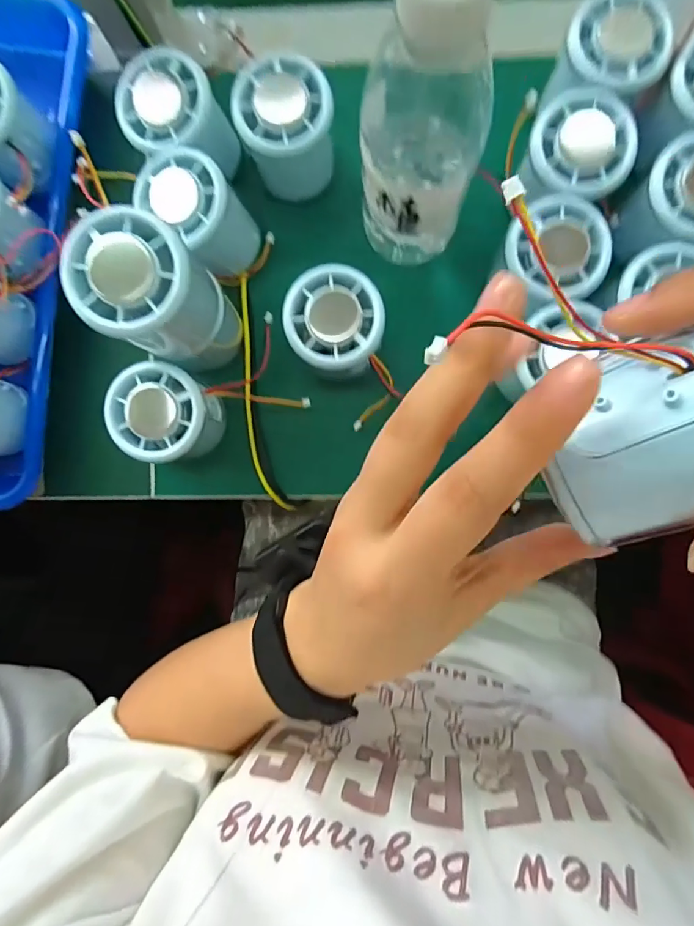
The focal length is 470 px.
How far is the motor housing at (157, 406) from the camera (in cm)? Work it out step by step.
Edge pixels: (103, 413), (225, 413)
Physical size ~ 7.6 cm
Size in the image = 225 - 103 = 122 px
Depth = focal length * physical size / size in the image = 470 * 7.6 / 122 = 29.3 cm
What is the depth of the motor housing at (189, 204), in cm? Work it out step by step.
Edge pixels: (146, 160), (257, 256)
Physical size ~ 9.0 cm
Size in the image = sqrt((257 - 146)**2 + (256 - 160)**2) = 147 px
Depth = focal length * physical size / size in the image = 470 * 9.0 / 147 = 28.8 cm
